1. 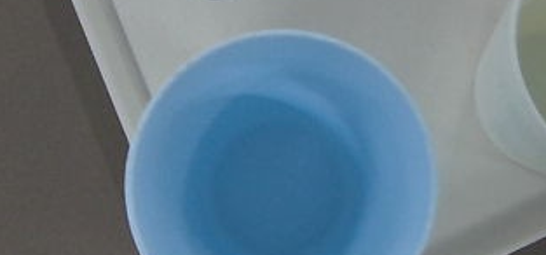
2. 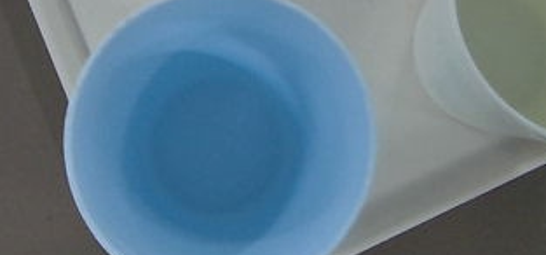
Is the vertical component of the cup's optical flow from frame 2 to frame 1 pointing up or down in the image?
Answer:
down
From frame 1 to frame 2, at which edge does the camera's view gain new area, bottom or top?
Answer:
bottom
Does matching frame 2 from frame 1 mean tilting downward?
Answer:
yes
